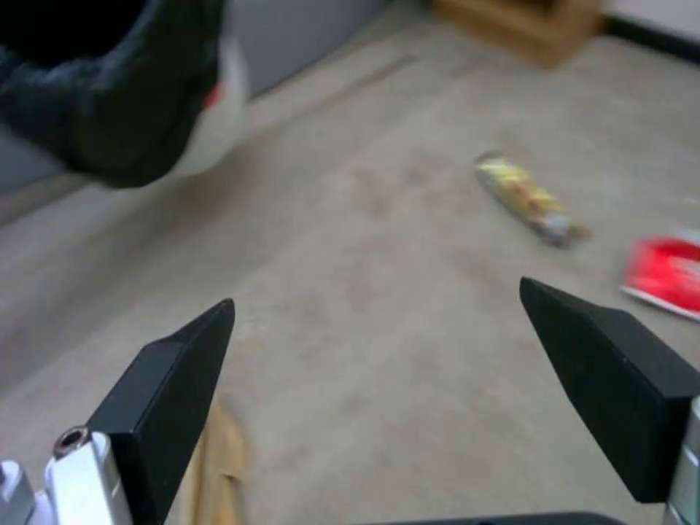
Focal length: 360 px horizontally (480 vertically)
Prompt: will need to grip the gold-brown bar wrapper, how wide is it
Use inches.
Response: 2.6 in

Prompt: I want the one farther from the camera, the red snack packet or the bin.
Response: the red snack packet

Prompt: Report the point-to-point distance between the red snack packet and the bin. Use inches.
Response: 29.5 in

Prompt: Which is closer to the camera if you compare the gold-brown bar wrapper and the crumpled tan paper bag?
Response: the crumpled tan paper bag

